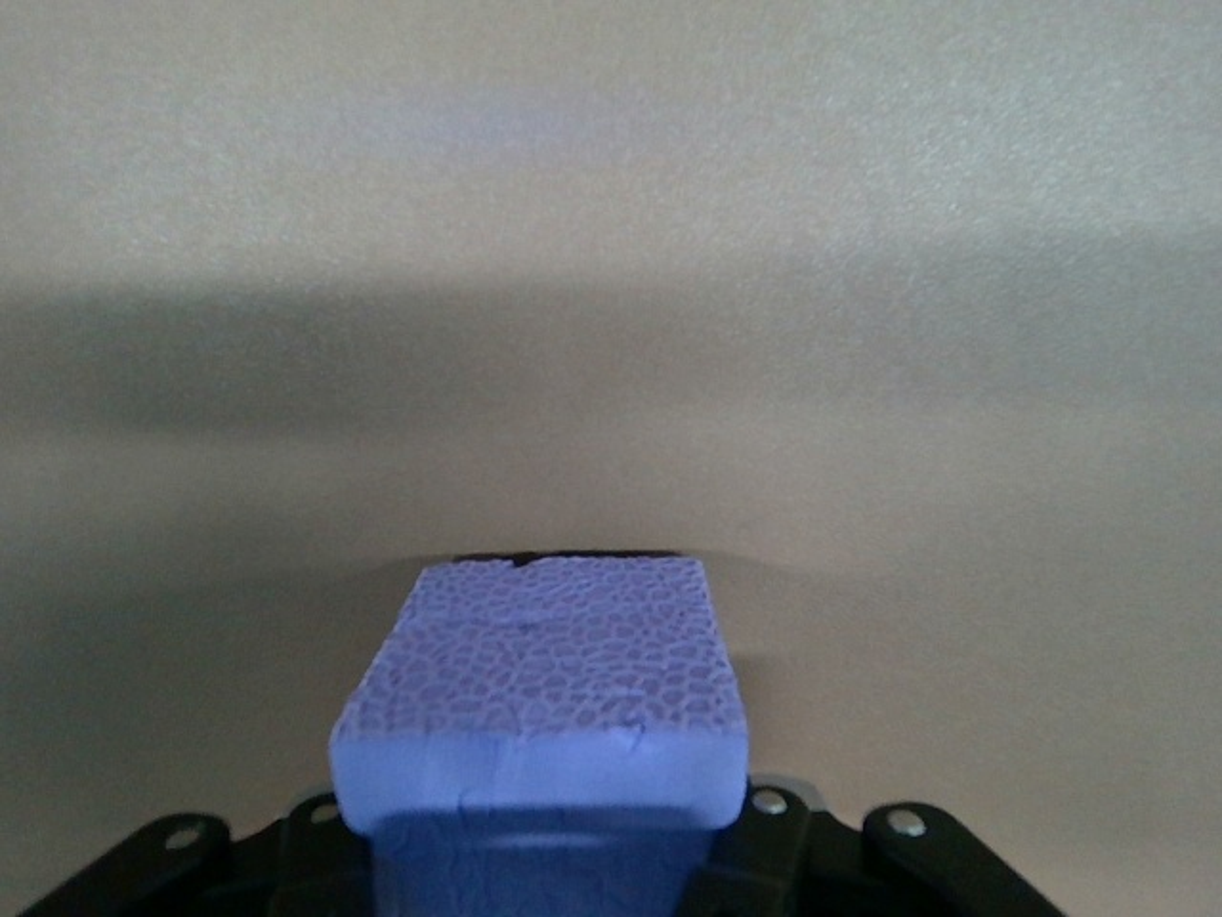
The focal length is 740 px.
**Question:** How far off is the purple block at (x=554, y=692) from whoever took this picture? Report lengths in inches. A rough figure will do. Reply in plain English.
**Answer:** The camera sees the purple block at (x=554, y=692) at a depth of 4 in.

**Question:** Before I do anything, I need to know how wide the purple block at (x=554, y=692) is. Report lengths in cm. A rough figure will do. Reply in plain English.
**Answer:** The real-world width of the purple block at (x=554, y=692) is close to 6 cm.

